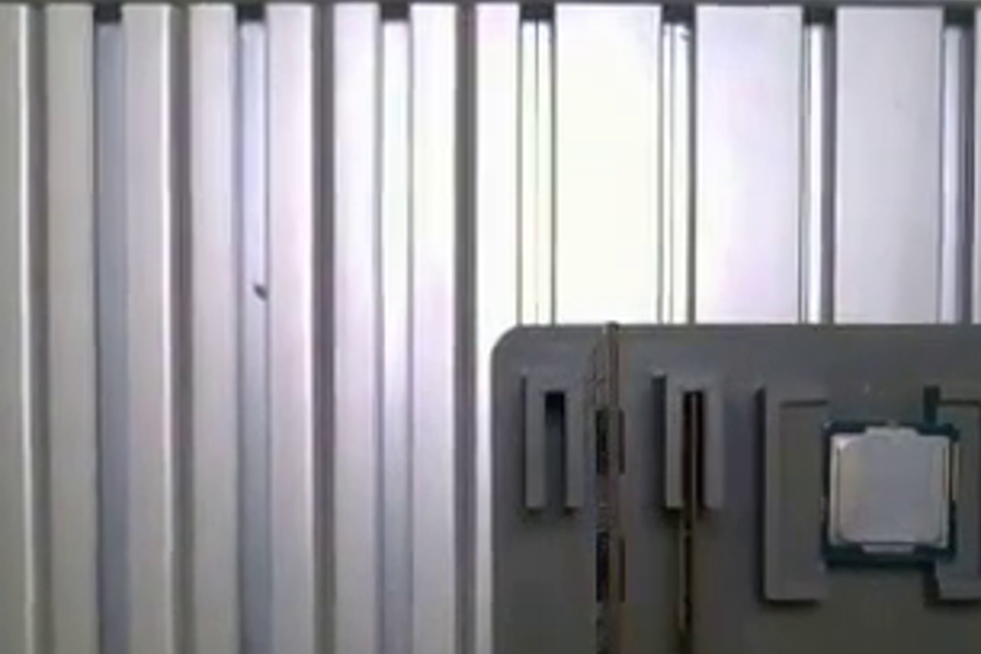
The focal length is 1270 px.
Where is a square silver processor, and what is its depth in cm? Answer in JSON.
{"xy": [886, 469], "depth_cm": 33.5}
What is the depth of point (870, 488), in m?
0.336
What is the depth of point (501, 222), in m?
0.351
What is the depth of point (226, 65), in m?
0.350
